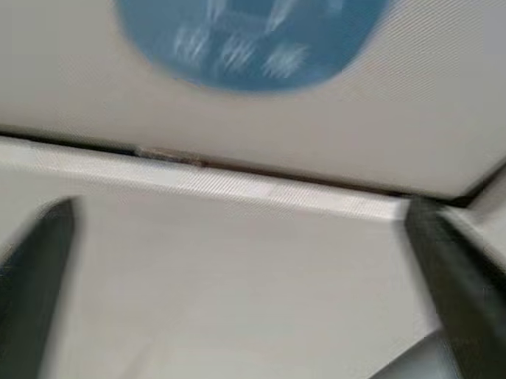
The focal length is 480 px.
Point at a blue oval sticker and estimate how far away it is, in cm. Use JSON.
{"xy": [244, 27], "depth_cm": 18.6}
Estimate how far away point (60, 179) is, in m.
0.250
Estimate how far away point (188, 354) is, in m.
0.436
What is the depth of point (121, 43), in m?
0.194
